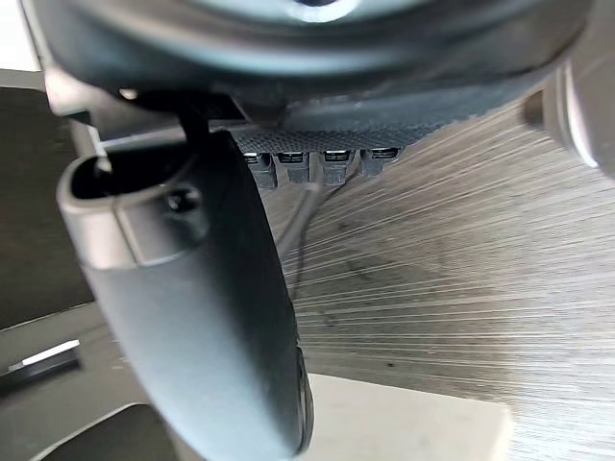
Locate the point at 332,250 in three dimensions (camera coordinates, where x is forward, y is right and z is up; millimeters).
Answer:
(926, 54, -50)

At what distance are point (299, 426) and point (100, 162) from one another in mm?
86

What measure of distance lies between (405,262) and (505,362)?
31.4 centimetres

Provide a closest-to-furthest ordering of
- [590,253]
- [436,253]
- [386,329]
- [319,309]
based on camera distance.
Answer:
1. [590,253]
2. [436,253]
3. [386,329]
4. [319,309]

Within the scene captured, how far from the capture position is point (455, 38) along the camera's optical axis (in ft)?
0.160

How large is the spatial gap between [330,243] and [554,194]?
0.562m

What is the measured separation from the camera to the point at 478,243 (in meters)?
0.644

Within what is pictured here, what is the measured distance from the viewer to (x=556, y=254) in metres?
0.556

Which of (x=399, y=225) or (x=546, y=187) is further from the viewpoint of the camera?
(x=399, y=225)

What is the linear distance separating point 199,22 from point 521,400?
89.2cm

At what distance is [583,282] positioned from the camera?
0.540 metres

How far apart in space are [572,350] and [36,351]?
82.7 centimetres

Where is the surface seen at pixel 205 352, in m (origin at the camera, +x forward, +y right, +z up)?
(0.062, -0.024, -0.025)

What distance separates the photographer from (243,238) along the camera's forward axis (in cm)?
6.3

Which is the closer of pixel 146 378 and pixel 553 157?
pixel 146 378

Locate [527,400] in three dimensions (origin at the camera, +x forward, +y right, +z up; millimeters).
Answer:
(657, 480, -377)

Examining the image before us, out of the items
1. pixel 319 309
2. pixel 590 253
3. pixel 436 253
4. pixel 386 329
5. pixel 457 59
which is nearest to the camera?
pixel 457 59

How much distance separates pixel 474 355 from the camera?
0.712 m

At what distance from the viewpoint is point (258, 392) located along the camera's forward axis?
7.2 cm

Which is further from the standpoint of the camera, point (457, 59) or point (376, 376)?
point (376, 376)

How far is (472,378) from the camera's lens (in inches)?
28.74

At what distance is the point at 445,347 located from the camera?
0.755 meters

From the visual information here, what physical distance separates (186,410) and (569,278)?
0.707 meters
